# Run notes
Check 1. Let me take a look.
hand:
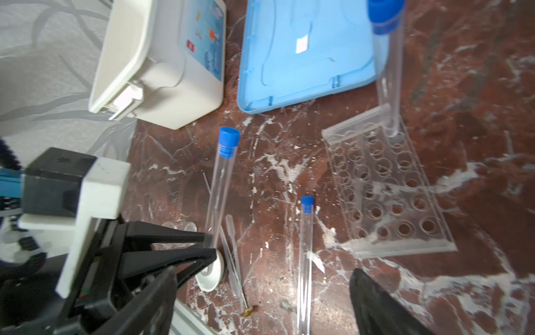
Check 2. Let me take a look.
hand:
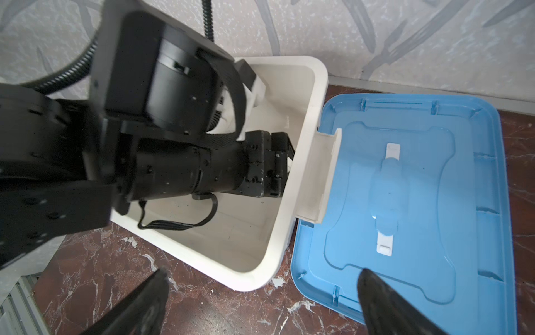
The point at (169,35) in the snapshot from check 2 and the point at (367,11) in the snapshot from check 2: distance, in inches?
About 13.5 inches apart.
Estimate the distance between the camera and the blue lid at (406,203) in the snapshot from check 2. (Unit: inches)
Around 11.0 inches.
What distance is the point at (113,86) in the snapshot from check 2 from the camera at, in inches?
The point at (113,86) in the snapshot from check 2 sits about 3.7 inches away.
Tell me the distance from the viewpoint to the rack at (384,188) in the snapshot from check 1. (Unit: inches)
That's 8.1 inches.
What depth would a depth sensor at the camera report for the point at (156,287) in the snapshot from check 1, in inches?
I'd say 3.1 inches.
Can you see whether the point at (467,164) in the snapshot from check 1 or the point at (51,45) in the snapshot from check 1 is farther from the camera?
The point at (51,45) in the snapshot from check 1 sits farther back.
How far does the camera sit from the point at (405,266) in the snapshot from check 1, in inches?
Depth: 7.3 inches.
